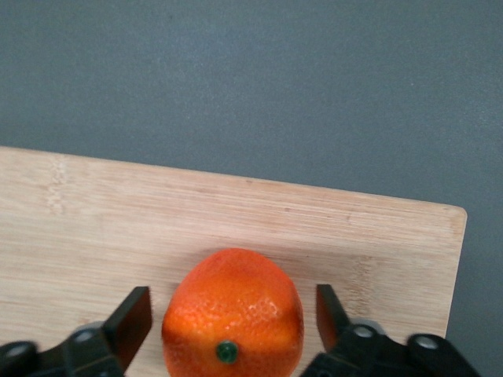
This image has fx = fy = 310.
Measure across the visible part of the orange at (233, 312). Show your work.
True size ≈ 6.1 cm
Edges: (166, 312), (302, 312)
Size in the image = 302 − 166 = 136 px
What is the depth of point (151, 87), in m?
0.186
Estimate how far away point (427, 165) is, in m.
0.188
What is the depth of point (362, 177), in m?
0.189
